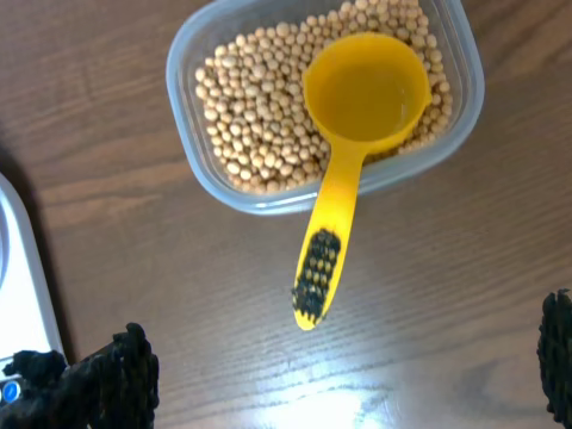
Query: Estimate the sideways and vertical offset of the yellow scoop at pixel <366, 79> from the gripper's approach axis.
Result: Go 18mm right and 49mm up.
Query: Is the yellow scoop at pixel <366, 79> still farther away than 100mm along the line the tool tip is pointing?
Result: yes
